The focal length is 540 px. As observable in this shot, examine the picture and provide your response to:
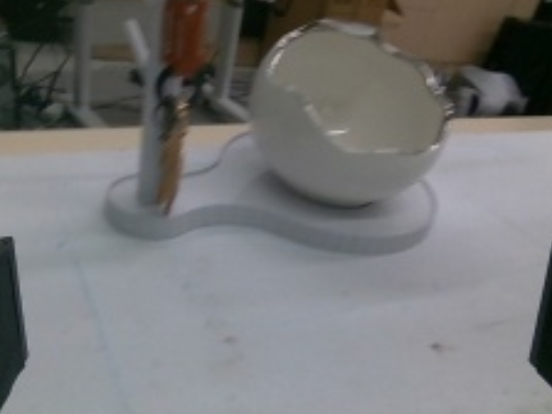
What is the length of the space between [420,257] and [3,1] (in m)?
2.59

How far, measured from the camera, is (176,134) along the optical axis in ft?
0.96

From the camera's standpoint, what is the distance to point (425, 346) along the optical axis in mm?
296

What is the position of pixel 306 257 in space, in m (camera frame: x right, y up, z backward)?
(0.019, -0.032, -0.344)

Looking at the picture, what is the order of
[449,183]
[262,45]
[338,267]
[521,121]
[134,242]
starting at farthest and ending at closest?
[262,45], [521,121], [449,183], [338,267], [134,242]

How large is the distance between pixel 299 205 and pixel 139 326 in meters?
0.15

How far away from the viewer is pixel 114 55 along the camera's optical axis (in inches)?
96.01

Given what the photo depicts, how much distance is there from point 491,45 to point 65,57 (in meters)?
2.42

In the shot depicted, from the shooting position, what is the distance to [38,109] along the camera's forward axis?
1829mm

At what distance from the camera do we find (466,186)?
0.49 meters

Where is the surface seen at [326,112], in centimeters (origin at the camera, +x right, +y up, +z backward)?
(3.8, 7.3, -42.5)

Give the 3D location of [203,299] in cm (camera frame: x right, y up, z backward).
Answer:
(-4.0, -5.1, -28.8)

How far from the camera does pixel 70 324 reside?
25.2 centimetres

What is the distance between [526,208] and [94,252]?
36.1cm

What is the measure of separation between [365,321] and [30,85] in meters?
1.97

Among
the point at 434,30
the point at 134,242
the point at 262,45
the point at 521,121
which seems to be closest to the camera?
the point at 134,242

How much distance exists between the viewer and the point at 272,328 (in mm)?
281

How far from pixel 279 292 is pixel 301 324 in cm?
2.6

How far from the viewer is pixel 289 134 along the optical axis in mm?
338

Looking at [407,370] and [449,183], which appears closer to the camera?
[407,370]

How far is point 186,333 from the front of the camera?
264 mm

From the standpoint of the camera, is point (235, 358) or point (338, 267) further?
point (338, 267)
